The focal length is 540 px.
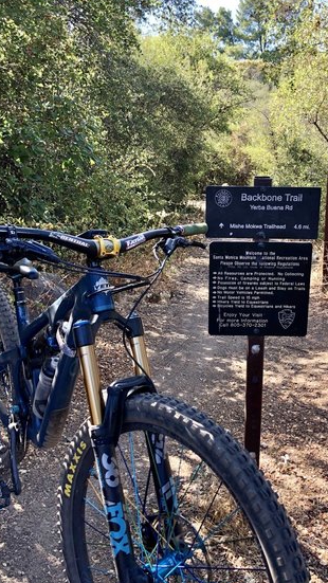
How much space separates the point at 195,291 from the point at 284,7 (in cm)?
428

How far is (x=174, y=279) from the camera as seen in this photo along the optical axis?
8318 millimetres

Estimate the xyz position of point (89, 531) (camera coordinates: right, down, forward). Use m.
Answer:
(-0.34, 1.11, 2.50)

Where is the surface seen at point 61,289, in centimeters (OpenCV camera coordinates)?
(-75, -2, 397)

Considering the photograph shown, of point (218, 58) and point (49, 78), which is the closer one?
point (49, 78)

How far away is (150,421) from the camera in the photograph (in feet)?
5.02

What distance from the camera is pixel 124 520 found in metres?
1.63

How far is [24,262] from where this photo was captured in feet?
6.43

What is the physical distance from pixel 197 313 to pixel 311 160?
617cm

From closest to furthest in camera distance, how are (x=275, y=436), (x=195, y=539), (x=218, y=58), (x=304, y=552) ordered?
(x=195, y=539)
(x=304, y=552)
(x=275, y=436)
(x=218, y=58)

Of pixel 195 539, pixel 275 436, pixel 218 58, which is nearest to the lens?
pixel 195 539

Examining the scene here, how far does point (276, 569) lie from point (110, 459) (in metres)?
0.55

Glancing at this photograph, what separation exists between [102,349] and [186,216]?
947 cm

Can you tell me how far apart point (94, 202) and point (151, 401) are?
163 inches

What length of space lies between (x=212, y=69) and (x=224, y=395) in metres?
15.6

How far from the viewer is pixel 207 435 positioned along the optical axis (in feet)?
4.76

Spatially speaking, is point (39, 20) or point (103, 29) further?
point (103, 29)

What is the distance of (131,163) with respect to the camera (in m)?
7.70

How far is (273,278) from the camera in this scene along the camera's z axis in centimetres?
260

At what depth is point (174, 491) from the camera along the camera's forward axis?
1760 millimetres

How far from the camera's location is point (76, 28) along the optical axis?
715 centimetres

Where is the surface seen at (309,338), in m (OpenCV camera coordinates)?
(1.52, 0.48, 5.62)

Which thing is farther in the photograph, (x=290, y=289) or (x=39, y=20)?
(x=39, y=20)
